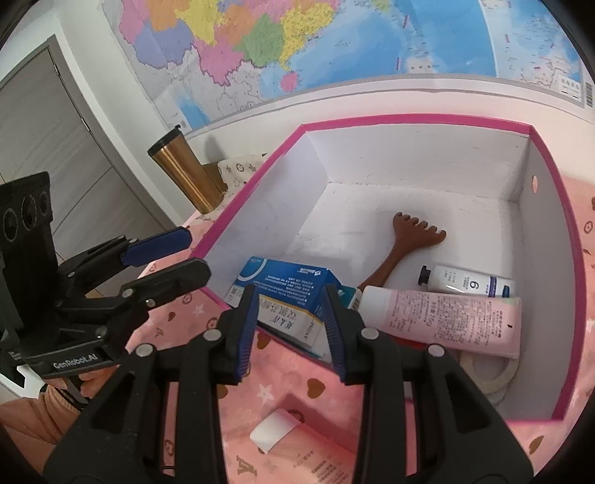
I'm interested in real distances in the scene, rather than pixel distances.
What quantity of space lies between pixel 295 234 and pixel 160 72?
523 millimetres

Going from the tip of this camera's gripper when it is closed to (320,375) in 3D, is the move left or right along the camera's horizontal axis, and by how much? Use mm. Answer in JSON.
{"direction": "right", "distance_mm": 28}

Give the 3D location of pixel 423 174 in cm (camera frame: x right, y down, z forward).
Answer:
(16.5, -7.3, 23.8)

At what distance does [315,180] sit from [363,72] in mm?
165

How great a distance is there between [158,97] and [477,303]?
759 millimetres

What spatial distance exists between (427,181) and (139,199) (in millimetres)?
1452

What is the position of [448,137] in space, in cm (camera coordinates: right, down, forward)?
(16.8, -10.1, 18.1)

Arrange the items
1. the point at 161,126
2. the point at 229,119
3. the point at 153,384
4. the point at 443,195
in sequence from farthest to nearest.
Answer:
the point at 161,126 → the point at 229,119 → the point at 443,195 → the point at 153,384

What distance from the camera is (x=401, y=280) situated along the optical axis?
19.8 cm

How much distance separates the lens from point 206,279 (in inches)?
4.94

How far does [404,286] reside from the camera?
0.631ft

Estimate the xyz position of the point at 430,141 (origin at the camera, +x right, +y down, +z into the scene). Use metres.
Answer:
(0.154, -0.100, 0.199)

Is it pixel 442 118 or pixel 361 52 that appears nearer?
pixel 442 118

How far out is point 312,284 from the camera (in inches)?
6.82

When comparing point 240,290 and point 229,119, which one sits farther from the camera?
point 229,119

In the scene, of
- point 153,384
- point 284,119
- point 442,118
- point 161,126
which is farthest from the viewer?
point 161,126

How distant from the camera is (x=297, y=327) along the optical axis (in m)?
0.155

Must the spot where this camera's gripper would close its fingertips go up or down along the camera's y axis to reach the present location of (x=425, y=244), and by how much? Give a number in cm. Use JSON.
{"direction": "up", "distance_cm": 2.6}

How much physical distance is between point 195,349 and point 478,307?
0.597 ft

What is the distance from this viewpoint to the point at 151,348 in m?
0.065

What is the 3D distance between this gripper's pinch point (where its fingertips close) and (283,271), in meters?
0.074

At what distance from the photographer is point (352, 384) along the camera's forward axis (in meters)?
0.067

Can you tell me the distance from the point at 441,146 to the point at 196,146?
23.10 inches

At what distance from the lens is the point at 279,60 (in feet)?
0.838

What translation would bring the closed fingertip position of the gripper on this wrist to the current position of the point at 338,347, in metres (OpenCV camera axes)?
(0.018, 0.007, -0.051)

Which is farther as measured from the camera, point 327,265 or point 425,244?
point 327,265

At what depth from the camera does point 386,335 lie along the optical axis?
0.074 meters
